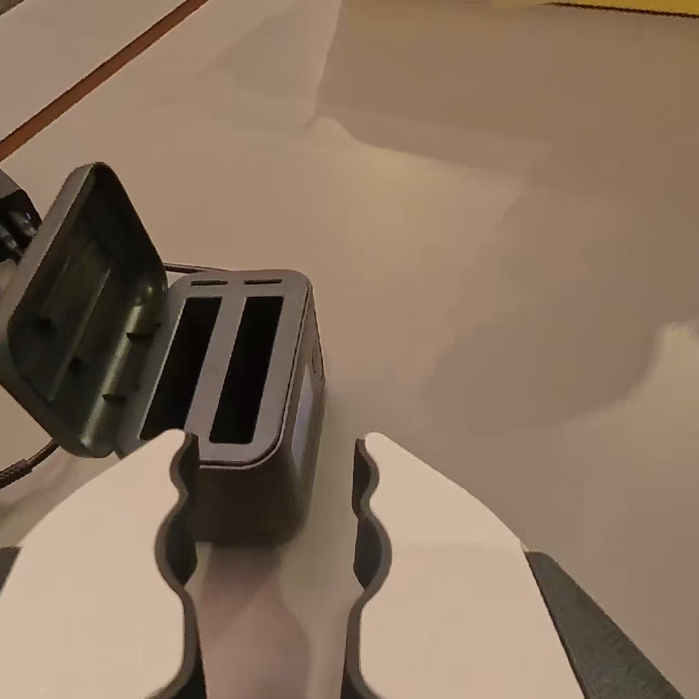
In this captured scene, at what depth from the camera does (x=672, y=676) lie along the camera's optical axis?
15.1cm

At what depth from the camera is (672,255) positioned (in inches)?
10.38

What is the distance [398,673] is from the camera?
2.65 inches

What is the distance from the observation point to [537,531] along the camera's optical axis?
0.182 m

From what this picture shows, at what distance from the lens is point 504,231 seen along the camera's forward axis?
0.929 ft

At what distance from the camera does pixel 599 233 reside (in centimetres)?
27.6

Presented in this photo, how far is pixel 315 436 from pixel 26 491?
109 millimetres

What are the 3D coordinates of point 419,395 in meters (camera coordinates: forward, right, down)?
(0.223, 0.024, 0.019)

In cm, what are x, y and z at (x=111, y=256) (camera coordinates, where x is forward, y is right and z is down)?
(18.3, -7.2, -2.6)

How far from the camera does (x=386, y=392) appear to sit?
0.739ft

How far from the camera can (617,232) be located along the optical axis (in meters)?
0.276

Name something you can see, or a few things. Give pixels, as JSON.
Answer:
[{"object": "small black charger", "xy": [255, 387]}]
